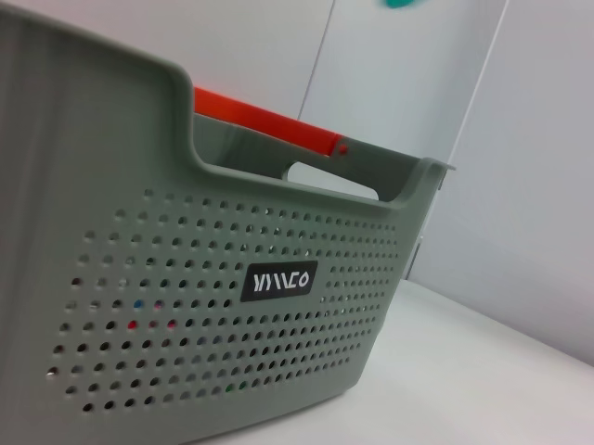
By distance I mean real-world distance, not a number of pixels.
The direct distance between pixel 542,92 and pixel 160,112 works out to 0.77 m.
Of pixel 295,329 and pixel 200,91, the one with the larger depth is pixel 200,91.
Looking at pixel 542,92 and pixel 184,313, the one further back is pixel 542,92.
